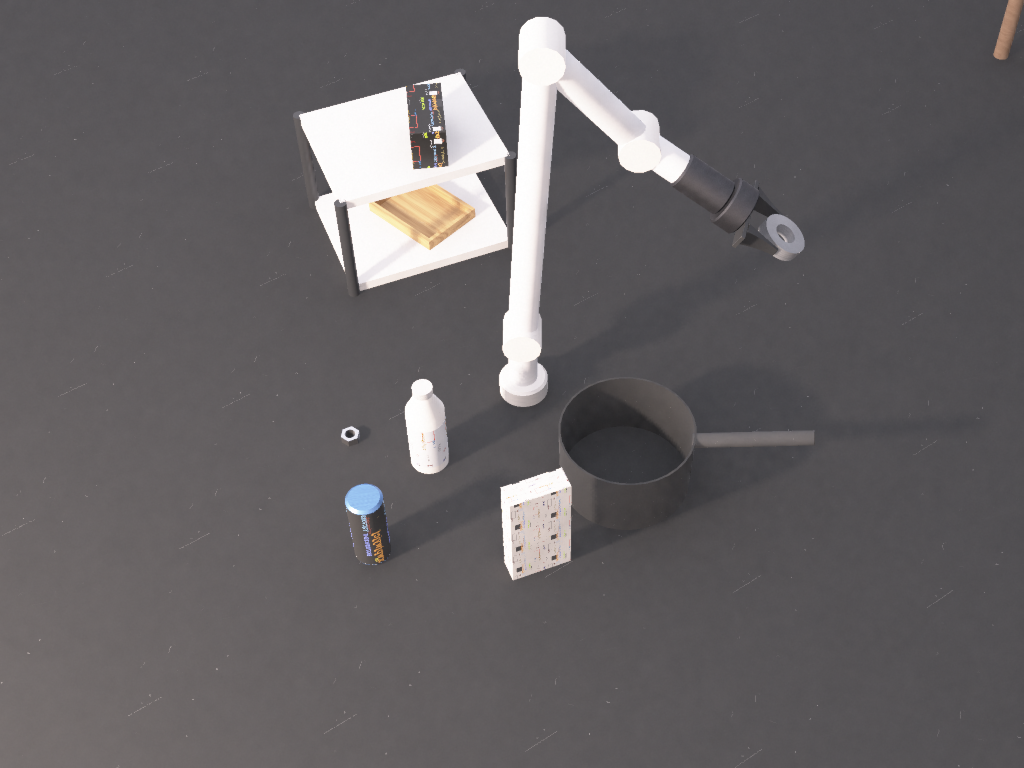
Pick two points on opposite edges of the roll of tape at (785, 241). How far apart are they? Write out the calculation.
Actual size ≈ 6.5 cm
Opposite edges: (771, 216), (794, 256)
Apparent size = √((794 − 771)² + (256 − 216)²) = 46 px
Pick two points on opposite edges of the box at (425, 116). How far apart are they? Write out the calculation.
Actual size ≈ 14.1 cm
Opposite edges: (423, 84), (430, 167)
Apparent size = √((430 − 423)² + (167 − 84)²) = 83 px
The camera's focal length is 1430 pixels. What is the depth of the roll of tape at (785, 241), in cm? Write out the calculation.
Distance = focal length × actual size ÷ apparent size = 1430 × 6.5 ÷ 46 = 202.1 cm
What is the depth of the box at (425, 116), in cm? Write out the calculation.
Distance = focal length × actual size ÷ apparent size = 1430 × 14.1 ÷ 83 = 242.9 cm
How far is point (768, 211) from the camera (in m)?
2.028
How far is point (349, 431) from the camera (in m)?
2.222
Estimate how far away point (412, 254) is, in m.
2.459
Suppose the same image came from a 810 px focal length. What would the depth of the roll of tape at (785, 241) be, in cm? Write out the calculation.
Distance = focal length × actual size ÷ apparent size = 810 × 6.5 ÷ 46 = 114.5 cm
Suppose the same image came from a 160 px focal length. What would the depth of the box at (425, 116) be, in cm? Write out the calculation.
Distance = focal length × actual size ÷ apparent size = 160 × 14.1 ÷ 83 = 27.2 cm
